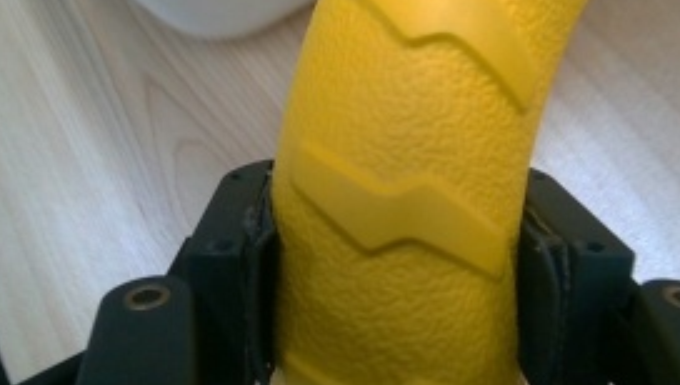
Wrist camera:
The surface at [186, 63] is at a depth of 19.8 cm.
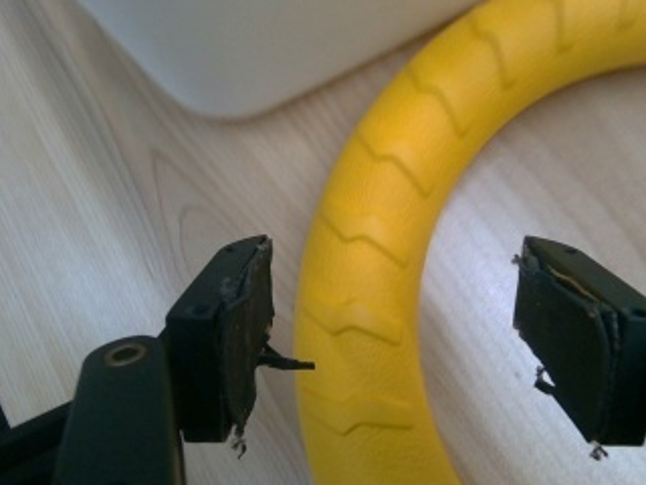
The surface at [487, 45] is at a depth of 13.6 cm.
